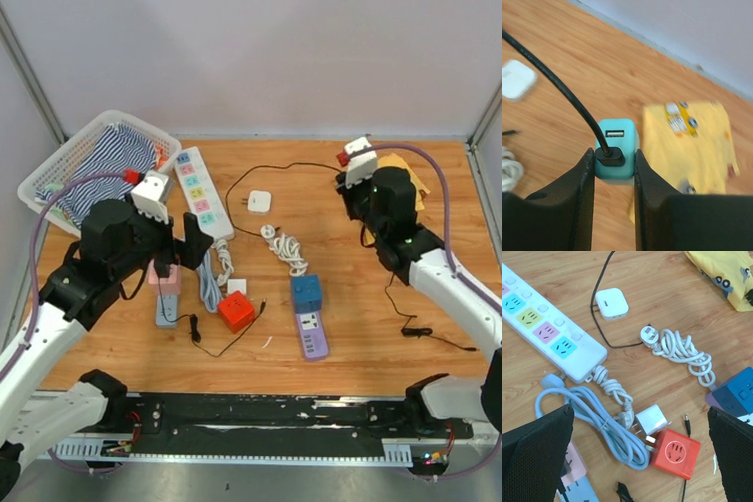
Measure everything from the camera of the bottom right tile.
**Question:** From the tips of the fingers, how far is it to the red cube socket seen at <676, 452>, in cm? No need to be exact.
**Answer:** The red cube socket seen at <676, 452> is 21 cm away.

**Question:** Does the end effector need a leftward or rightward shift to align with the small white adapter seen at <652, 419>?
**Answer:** Right, judging by the image.

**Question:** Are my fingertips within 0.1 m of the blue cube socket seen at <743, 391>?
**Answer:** no

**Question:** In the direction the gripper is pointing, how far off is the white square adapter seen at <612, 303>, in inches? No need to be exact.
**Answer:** About 13 in along the axis.

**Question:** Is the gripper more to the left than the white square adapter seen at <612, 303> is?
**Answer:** no

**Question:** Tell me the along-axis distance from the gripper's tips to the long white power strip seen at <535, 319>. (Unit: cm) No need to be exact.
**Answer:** Estimated 25 cm.

